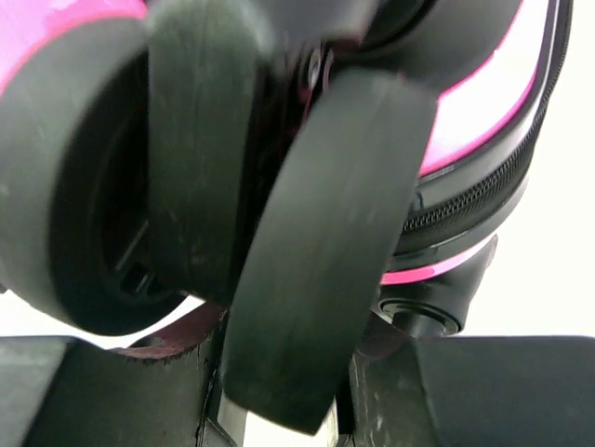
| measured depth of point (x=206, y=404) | 7 centimetres |
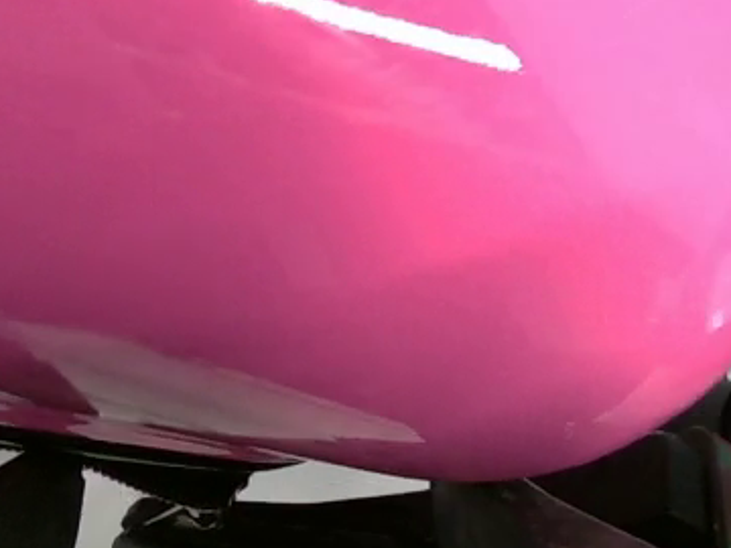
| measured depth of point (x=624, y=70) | 7 centimetres |
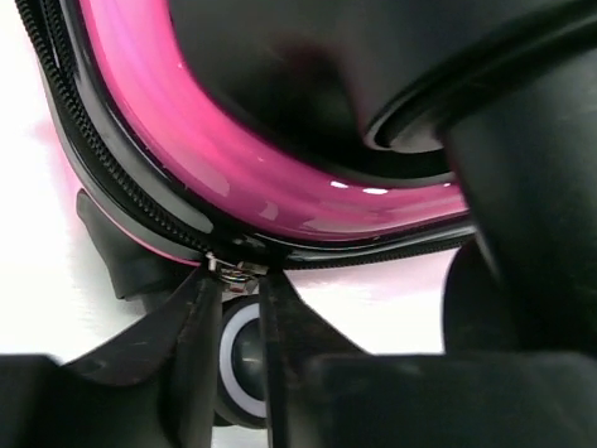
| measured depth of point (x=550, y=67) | 6 centimetres |
